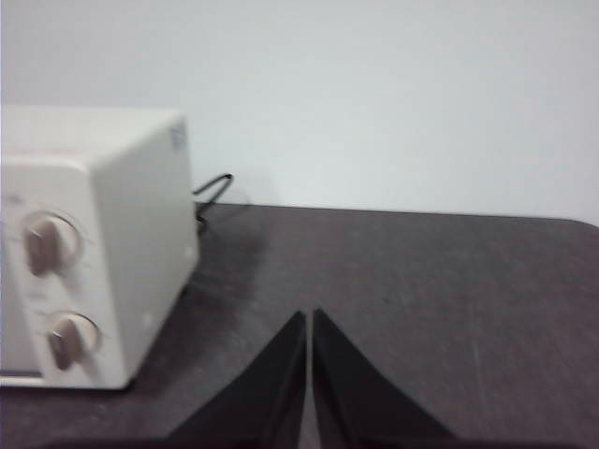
I want the one farther from the camera, pixel (83,289) or pixel (310,64). Answer: Pixel (310,64)
What is the direct line distance between pixel (310,64) and pixel (83,289)? No need to be exact. Write numbers in words. Answer: Fifty centimetres
Is it more than 40 centimetres from the camera to pixel (309,251)? Answer: Yes
